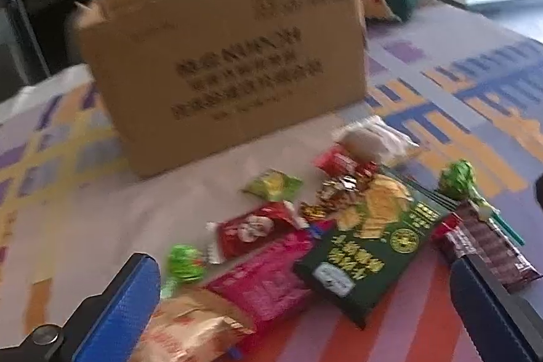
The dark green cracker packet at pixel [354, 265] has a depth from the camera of 187 millimetres.
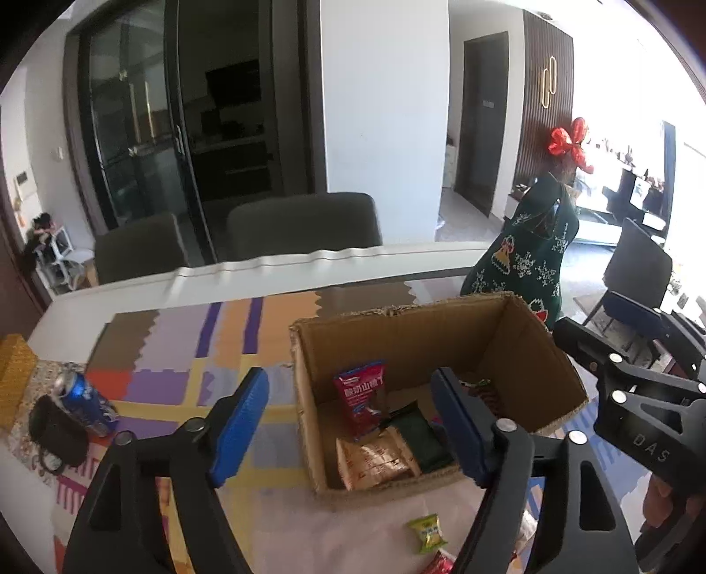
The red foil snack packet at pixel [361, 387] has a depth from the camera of 279 millimetres.
